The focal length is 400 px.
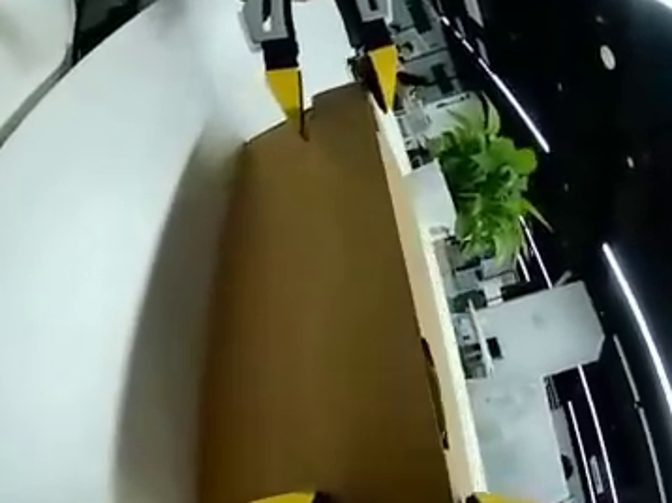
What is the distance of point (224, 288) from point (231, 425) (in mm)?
78

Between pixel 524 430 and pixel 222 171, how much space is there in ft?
3.841

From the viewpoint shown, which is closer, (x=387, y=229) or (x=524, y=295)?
(x=387, y=229)

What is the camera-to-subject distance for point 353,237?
0.175 m

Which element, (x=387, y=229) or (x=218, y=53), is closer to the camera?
(x=387, y=229)

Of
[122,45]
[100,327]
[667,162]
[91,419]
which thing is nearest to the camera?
[91,419]

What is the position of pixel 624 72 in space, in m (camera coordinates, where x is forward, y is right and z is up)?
(2.383, 2.260, 1.622)

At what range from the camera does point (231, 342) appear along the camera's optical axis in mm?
177

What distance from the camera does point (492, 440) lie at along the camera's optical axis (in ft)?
3.365

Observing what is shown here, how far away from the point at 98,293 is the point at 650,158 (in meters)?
3.602

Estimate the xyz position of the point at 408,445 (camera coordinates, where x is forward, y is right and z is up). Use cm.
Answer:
(10.8, 2.1, -5.9)

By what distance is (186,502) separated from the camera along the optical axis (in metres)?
0.130

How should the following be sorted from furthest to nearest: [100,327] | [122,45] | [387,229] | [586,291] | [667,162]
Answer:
[586,291] → [667,162] → [122,45] → [387,229] → [100,327]

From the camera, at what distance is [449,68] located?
538.4cm

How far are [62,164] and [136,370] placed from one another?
0.093m

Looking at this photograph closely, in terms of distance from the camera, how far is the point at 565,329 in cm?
476.2

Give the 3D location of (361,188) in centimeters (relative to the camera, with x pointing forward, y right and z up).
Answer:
(19.3, 1.2, 3.1)

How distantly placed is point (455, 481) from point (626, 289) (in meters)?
4.492

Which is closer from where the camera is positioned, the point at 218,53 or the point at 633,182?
the point at 218,53

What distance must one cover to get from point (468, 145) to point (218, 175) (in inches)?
26.96

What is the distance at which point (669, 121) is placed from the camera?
2.029 m

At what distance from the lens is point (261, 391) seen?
0.150m

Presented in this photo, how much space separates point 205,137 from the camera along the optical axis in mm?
255
